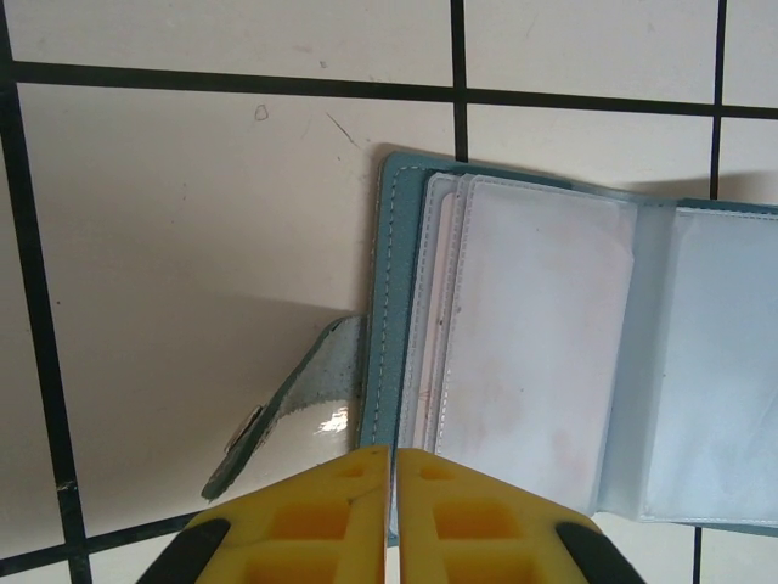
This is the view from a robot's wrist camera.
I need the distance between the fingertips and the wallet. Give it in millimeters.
About 76 mm.

